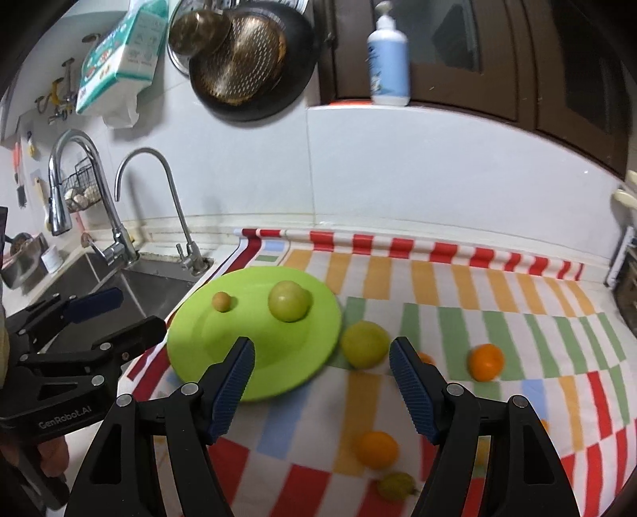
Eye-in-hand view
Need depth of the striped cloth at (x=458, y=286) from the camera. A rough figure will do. 33 centimetres.
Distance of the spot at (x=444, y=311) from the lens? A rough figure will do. 30 centimetres.
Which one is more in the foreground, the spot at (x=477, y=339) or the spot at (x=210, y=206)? The spot at (x=477, y=339).
